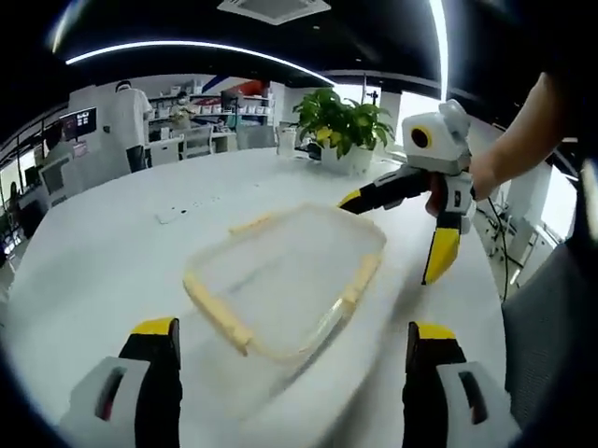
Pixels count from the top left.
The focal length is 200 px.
the surface at (x=235, y=232) distance from viewpoint - 16.5 centimeters
farther item, the surface at (x=180, y=94) vs the surface at (x=326, y=218) - the surface at (x=180, y=94)
the surface at (x=177, y=226) z-depth - 30.3 centimeters
depth at the surface at (x=162, y=301) - 16.9 centimeters
depth at the surface at (x=404, y=110) - 401.5 centimeters
